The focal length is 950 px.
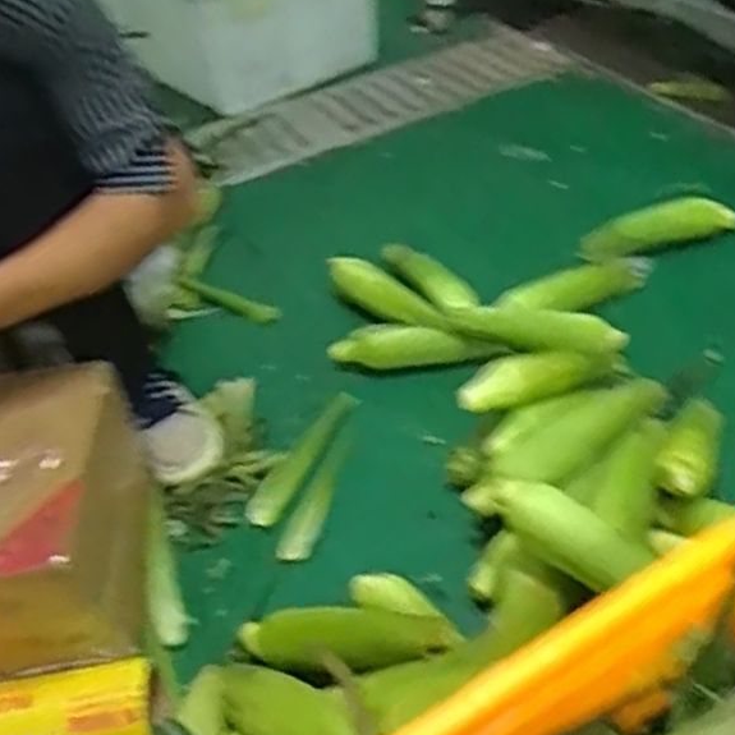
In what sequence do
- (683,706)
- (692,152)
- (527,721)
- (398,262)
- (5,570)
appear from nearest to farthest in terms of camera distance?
(527,721) → (683,706) → (5,570) → (398,262) → (692,152)

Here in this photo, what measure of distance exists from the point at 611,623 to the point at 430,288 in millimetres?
803

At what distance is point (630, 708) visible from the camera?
0.677 meters

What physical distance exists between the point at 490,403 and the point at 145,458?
1.431 ft

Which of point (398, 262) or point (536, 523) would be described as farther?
point (398, 262)

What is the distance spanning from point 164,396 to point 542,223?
3.047 feet

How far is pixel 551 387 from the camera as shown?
1.093m

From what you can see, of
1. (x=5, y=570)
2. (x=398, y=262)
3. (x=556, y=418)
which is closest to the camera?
(x=5, y=570)

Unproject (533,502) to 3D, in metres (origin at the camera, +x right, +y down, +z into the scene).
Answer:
(0.160, 0.130, 0.912)

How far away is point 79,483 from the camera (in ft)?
3.077

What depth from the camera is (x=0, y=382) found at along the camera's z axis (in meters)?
1.067

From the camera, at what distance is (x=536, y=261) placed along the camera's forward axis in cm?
184.8

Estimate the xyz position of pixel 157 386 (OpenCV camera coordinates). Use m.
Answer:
(-0.261, 0.024, 1.204)

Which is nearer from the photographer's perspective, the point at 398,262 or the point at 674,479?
the point at 674,479

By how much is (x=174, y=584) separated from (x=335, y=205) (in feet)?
3.006

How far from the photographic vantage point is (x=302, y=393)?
1312mm

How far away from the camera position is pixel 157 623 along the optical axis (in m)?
1.035

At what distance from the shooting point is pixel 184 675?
1023 millimetres

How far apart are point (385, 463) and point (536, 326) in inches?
11.29

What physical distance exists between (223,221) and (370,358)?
0.537 m

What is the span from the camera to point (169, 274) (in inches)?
58.62

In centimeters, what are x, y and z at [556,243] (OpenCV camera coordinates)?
(37.2, -24.4, 184.9)

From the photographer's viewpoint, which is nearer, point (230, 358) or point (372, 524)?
point (372, 524)
